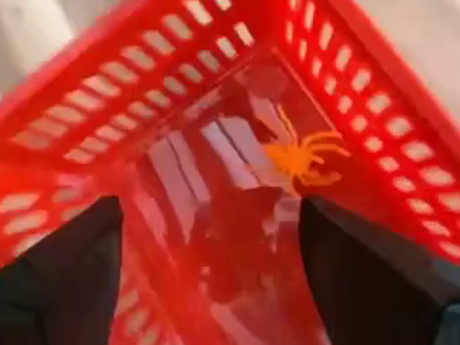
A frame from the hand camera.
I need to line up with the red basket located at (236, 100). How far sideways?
1.1 cm to the right

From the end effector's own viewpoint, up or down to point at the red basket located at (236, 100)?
Up

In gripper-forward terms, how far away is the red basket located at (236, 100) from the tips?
5.8 cm

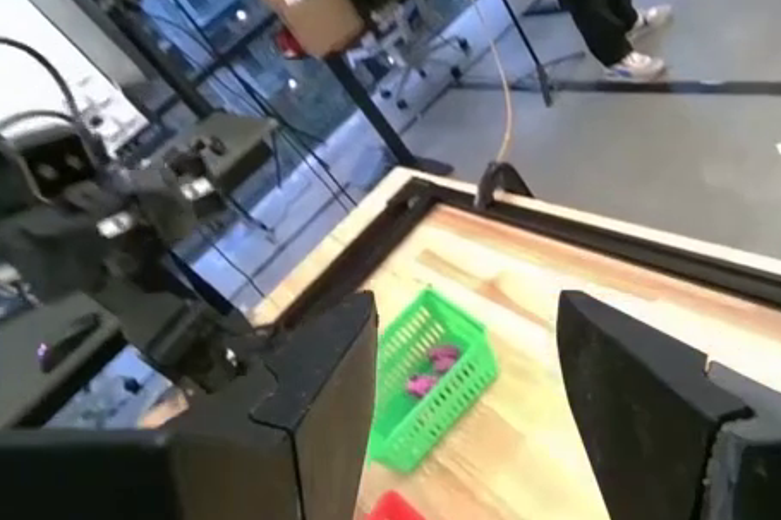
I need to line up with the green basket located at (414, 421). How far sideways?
1.8 cm to the left

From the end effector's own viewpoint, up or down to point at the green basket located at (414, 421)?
Down

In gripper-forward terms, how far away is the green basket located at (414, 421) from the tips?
28.4 cm

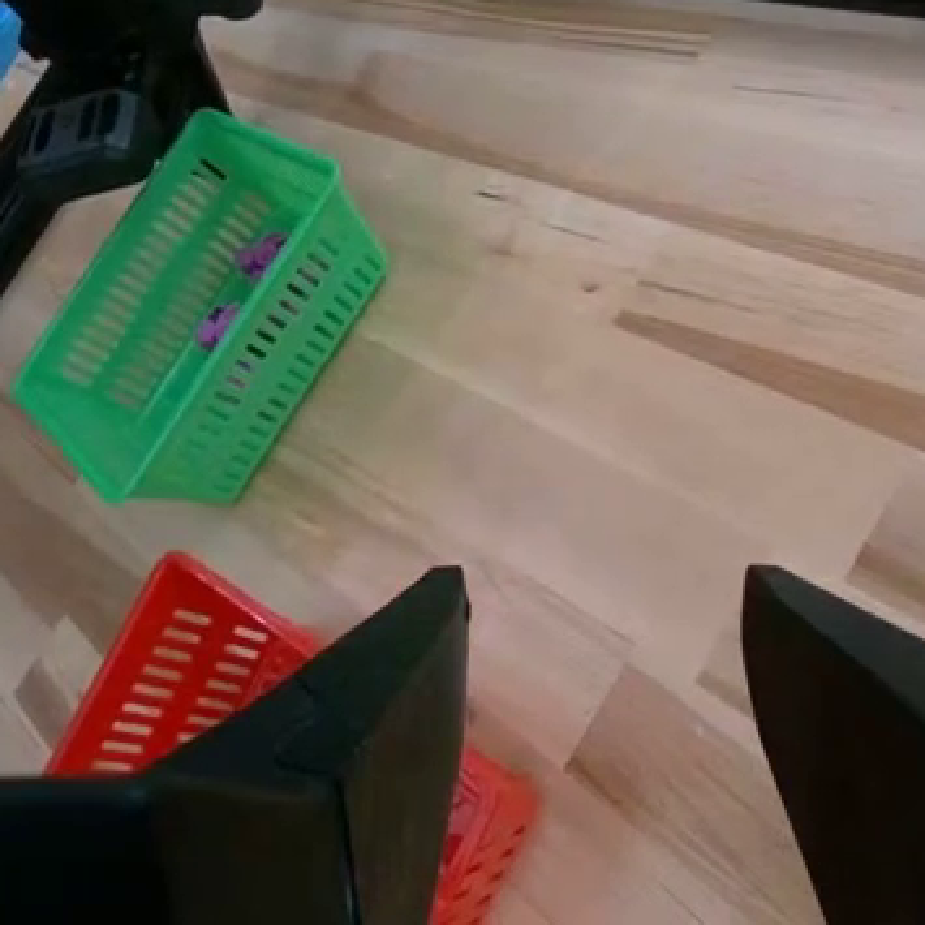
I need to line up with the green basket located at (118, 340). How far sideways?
20.3 cm to the left

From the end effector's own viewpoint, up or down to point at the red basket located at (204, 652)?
Down

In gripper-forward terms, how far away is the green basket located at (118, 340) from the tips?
28.1 cm

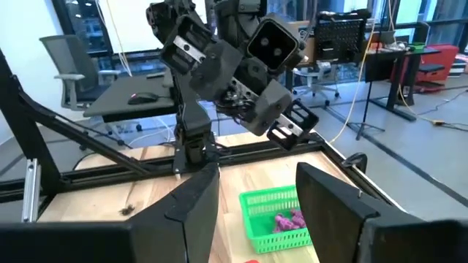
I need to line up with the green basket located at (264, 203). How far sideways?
4.1 cm to the right

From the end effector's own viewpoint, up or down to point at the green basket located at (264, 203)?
Down

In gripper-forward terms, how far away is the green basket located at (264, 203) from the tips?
30.5 cm

